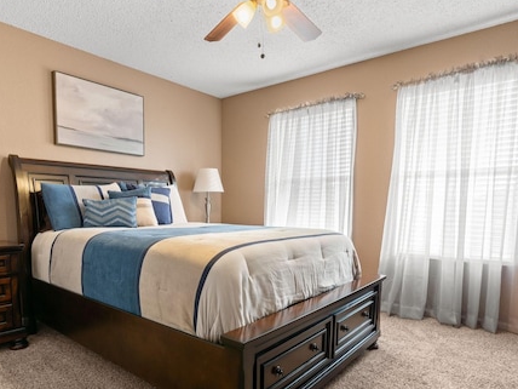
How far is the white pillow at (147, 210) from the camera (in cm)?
305.1
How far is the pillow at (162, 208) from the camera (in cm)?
337.9
